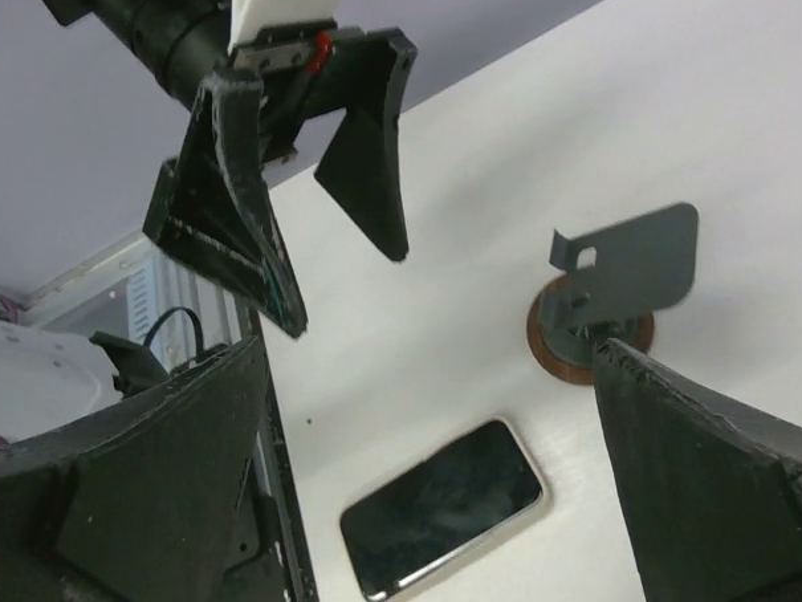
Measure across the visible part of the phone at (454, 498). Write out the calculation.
Real size ~ 14.5 cm
Edge pixels: (352, 564), (524, 454)
Size in pixels = sqrt((524 - 352)**2 + (564 - 454)**2) = 204 px
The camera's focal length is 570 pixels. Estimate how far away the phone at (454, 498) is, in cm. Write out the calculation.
Depth = focal length * real size / size in pixels = 570 * 14.5 / 204 = 40.5 cm
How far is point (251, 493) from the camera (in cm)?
46.5
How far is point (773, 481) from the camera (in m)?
0.070
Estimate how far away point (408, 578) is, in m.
0.388
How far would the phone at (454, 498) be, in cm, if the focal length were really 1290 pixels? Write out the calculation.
Depth = focal length * real size / size in pixels = 1290 * 14.5 / 204 = 91.7 cm
